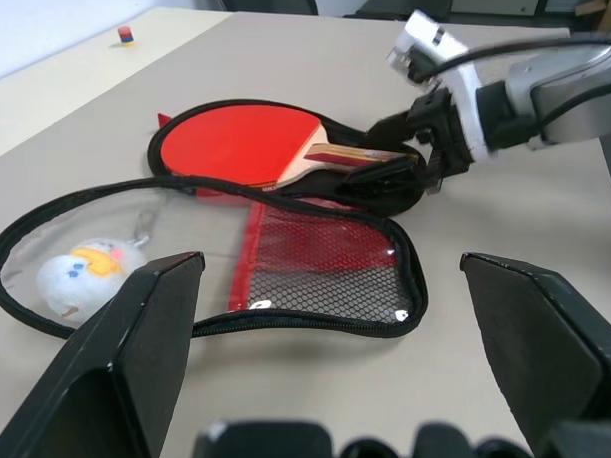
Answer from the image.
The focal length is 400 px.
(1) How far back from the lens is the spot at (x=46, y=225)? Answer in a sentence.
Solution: The z-distance from the camera to the spot at (x=46, y=225) is 30.8 centimetres.
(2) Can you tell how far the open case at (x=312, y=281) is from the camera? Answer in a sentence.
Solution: In camera coordinates, the open case at (x=312, y=281) has a depth of 25.7 centimetres.
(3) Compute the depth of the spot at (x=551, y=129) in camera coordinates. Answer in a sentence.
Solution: The image puts the spot at (x=551, y=129) at a depth of 25.0 centimetres.
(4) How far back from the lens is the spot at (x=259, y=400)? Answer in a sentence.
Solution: The camera sees the spot at (x=259, y=400) at a depth of 20.5 centimetres.
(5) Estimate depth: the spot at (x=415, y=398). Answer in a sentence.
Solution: In this image, the depth of the spot at (x=415, y=398) is roughly 20.3 centimetres.
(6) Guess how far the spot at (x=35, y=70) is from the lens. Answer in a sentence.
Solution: From where the picture was taken, the spot at (x=35, y=70) is about 57.2 centimetres away.
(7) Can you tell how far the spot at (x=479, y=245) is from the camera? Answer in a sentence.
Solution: The range from the camera to the spot at (x=479, y=245) is 27.7 centimetres.
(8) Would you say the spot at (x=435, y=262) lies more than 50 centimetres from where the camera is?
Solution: no
